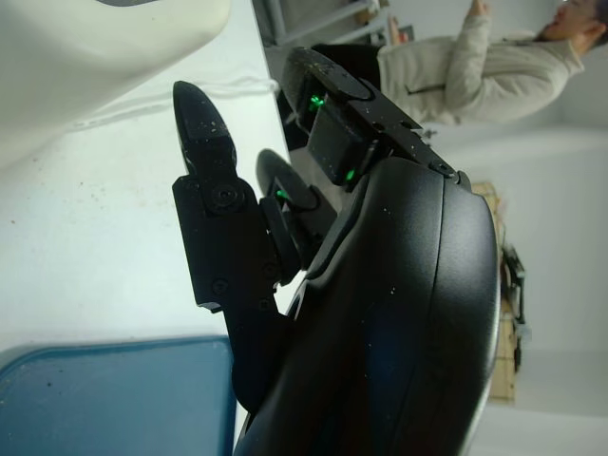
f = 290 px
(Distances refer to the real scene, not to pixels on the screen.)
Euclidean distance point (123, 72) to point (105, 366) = 0.23 m
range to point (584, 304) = 2.79 m
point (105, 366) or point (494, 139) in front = Point (105, 366)
